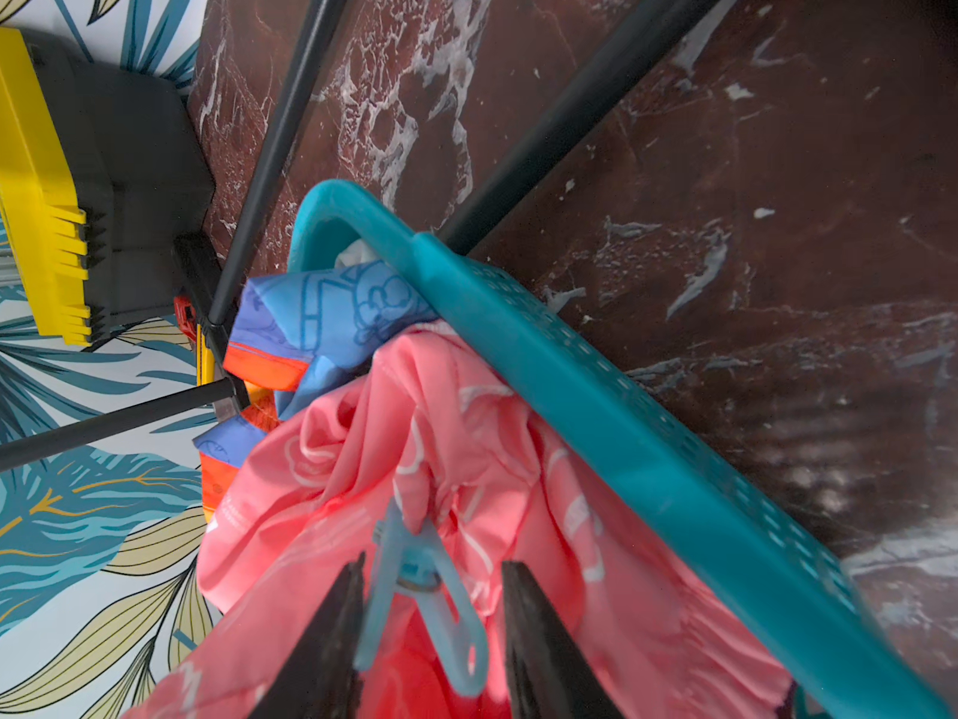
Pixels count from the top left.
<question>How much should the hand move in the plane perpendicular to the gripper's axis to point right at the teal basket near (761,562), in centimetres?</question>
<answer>right: 7.7 cm, up: 0.5 cm</answer>
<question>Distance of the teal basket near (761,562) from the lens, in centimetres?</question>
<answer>9.4 cm</answer>
